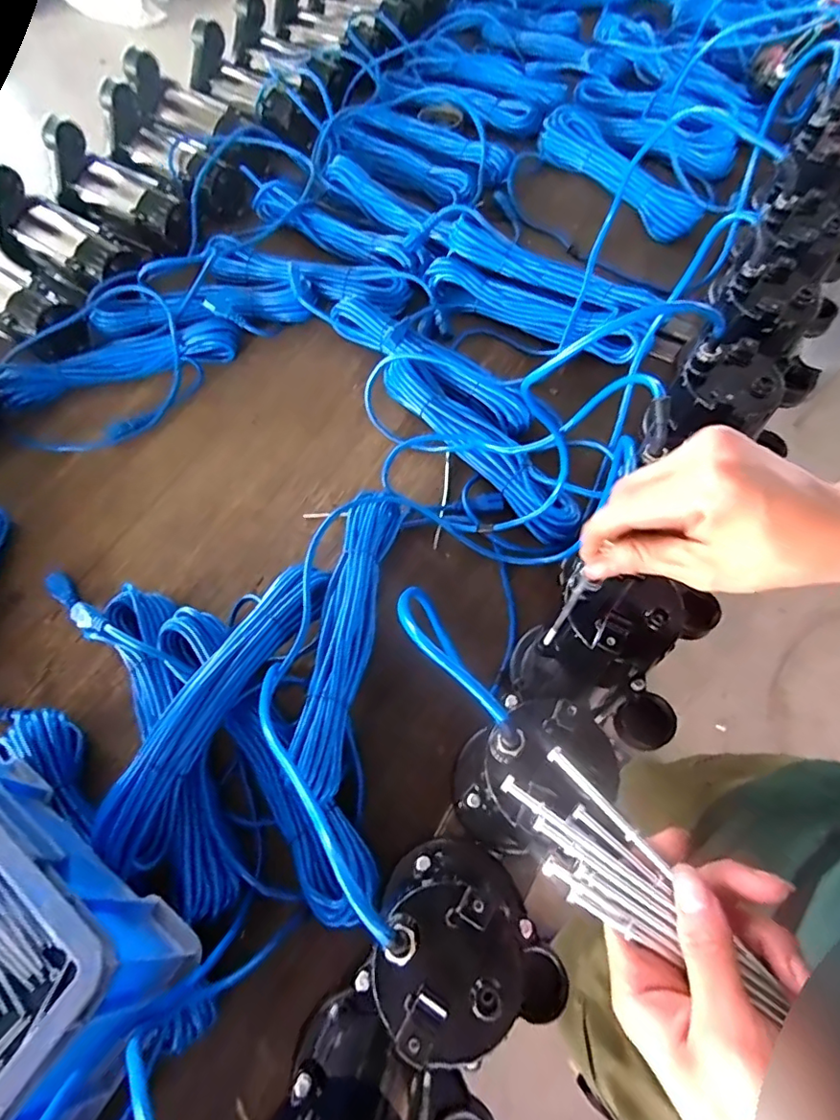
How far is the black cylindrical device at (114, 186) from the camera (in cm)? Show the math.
Opposite edges: (42, 137), (185, 240)
Real size ≈ 29.8 cm
Apparent size = √((185 - 42)² + (240 - 137)²) = 176 px
Focal length ≈ 550 px
Distance from the camera = focal length · real size / apparent size = 550 · 29.8 / 176 = 93.1 cm
